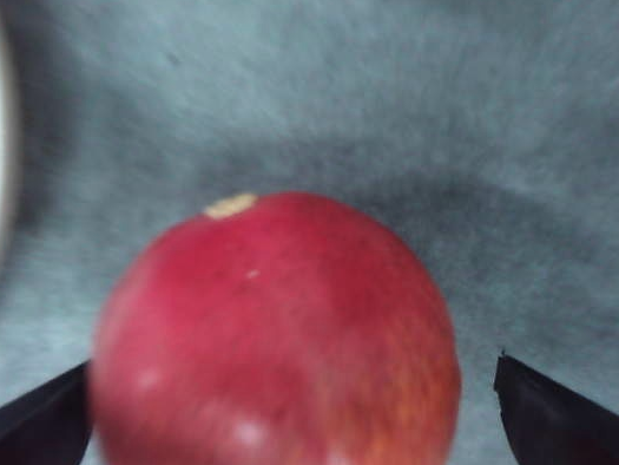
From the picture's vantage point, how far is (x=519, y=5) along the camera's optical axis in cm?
13.8

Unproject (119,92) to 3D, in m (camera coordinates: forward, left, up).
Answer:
(0.155, 0.055, 0.040)

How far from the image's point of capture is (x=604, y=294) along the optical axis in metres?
0.14

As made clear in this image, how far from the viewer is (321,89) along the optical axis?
14.7 centimetres

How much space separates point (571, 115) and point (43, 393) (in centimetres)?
13.6

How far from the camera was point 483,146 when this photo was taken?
0.466 feet

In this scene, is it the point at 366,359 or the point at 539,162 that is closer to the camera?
the point at 366,359

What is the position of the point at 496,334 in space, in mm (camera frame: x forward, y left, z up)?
(146, -51, -28)

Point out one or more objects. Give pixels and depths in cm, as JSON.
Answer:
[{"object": "pomegranate", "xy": [278, 369], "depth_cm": 8.2}]

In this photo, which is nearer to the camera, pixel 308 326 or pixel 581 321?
pixel 308 326

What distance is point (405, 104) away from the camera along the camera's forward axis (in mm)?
144

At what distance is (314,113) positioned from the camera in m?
0.15

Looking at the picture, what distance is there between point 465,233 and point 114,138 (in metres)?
0.10

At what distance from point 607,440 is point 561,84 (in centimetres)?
9.0

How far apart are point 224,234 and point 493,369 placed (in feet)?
0.30

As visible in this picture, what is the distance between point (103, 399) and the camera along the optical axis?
0.296 feet

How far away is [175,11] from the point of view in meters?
0.15

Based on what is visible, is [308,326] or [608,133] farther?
[608,133]
